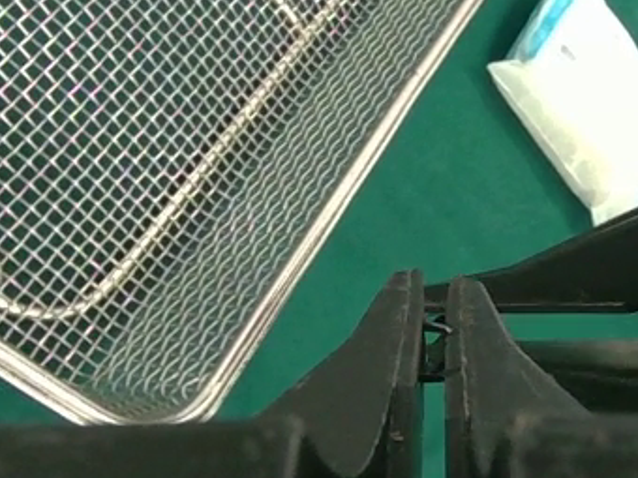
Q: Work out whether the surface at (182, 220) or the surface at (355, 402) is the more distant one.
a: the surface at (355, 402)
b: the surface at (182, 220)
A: b
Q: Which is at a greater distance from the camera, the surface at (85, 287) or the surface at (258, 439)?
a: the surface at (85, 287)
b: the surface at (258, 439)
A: a
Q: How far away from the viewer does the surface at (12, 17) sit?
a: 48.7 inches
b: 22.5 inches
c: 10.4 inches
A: c
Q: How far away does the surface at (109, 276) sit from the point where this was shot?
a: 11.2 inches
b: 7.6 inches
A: a
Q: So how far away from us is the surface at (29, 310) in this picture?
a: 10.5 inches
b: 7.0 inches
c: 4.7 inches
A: a
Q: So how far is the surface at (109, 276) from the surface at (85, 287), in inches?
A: 0.3 inches.
